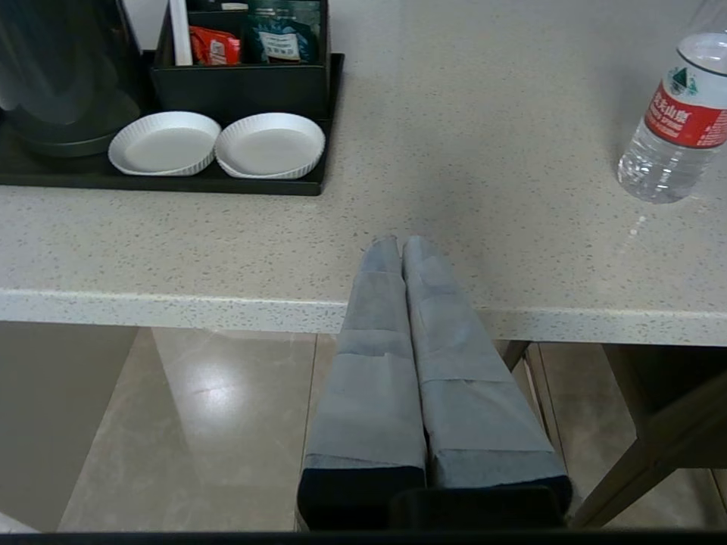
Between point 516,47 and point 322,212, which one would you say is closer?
point 322,212

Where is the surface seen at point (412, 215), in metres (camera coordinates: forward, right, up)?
(0.421, 0.040, 0.048)

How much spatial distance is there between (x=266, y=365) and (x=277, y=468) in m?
0.271

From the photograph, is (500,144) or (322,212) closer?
(322,212)

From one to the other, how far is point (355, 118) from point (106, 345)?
3.230 feet

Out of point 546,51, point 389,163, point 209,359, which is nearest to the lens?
point 389,163

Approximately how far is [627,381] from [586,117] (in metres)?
0.349

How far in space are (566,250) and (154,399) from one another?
1.127 metres

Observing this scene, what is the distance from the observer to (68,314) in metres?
0.375

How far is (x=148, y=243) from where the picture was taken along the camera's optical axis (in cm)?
39.5

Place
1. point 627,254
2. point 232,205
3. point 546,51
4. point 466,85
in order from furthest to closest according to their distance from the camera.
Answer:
point 546,51, point 466,85, point 232,205, point 627,254

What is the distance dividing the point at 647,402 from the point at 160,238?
589 mm

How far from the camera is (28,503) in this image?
0.934 m

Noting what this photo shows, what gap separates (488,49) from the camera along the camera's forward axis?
2.053 ft

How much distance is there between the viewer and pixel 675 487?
41.64 inches

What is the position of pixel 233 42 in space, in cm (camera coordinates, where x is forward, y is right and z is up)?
(47.6, -12.7, 22.2)

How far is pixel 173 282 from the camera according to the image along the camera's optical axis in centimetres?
36.9

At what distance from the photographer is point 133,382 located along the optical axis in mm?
1249

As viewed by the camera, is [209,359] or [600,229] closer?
[600,229]

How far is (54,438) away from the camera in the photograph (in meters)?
1.006

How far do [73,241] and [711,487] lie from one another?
1.285 metres

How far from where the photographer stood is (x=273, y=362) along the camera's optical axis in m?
1.281

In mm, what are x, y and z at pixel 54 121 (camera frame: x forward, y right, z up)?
(436, -278, 136)
